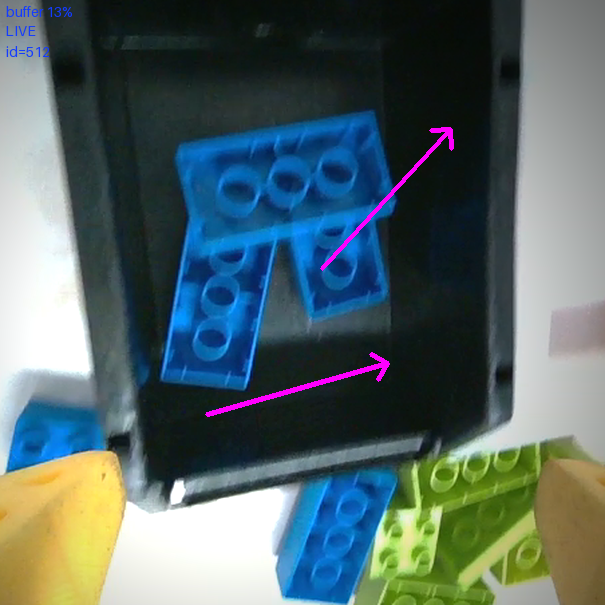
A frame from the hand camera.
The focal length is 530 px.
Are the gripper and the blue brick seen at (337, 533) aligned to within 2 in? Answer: no
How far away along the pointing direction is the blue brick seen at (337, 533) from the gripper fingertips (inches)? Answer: 3.5
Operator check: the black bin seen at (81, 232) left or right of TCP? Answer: left
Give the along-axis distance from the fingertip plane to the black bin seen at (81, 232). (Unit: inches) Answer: 1.9
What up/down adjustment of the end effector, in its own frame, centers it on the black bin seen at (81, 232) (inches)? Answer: 1.2 up
